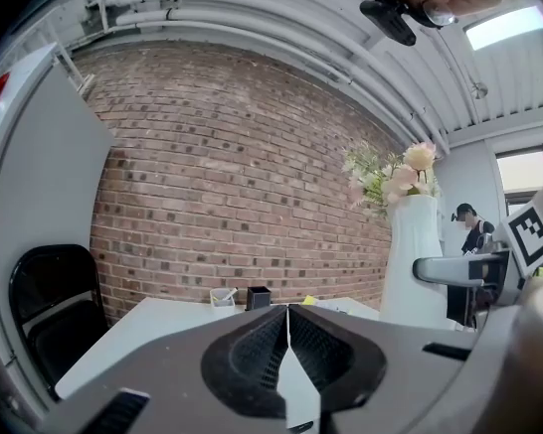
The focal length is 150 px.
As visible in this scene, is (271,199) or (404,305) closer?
(404,305)

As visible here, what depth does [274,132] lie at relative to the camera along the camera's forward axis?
2.802 feet

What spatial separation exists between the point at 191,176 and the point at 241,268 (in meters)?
0.525

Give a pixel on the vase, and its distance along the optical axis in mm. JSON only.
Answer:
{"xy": [414, 231], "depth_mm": 132}

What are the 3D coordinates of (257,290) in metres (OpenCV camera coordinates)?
(-0.071, 0.346, 0.658)

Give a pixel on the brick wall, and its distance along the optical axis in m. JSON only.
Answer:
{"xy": [243, 171], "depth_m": 0.778}

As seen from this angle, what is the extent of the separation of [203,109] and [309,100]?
2.491 feet

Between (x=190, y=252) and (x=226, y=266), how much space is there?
7.32 inches

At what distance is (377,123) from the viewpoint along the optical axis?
4.051 ft

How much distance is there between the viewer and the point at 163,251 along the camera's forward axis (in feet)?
2.054

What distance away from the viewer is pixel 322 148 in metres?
0.953

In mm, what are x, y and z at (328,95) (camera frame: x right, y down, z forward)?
(464, -1045, 1040)

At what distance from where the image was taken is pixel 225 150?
0.756 m

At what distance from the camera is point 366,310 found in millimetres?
668

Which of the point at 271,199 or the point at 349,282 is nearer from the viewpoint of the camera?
the point at 271,199

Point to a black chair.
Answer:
(51, 300)

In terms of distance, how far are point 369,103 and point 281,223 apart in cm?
154.8

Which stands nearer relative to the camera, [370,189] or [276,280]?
[370,189]

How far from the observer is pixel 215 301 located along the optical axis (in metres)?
0.582

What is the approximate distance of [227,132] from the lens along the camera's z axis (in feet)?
2.513
